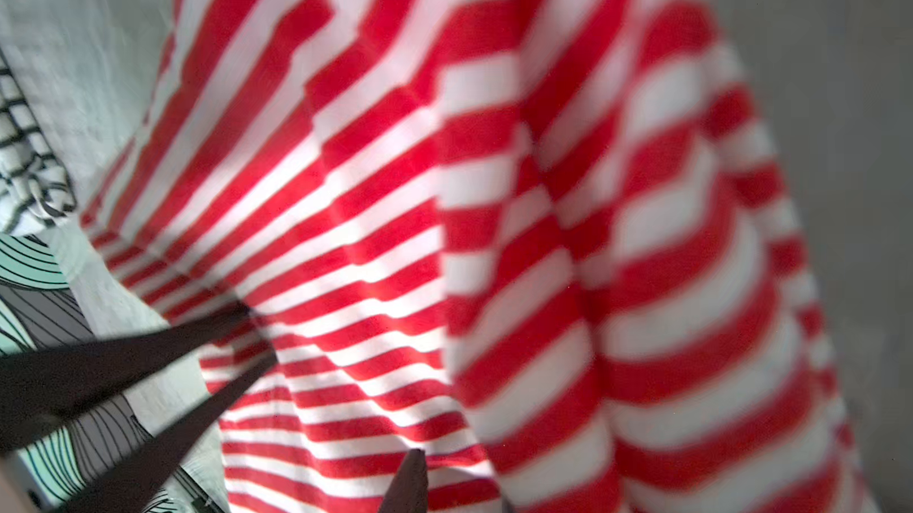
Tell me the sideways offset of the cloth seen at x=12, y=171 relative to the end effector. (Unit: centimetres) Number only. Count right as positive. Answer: -31.0
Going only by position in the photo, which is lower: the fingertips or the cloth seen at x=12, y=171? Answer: the fingertips
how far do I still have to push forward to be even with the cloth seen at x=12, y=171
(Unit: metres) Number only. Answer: 0.197
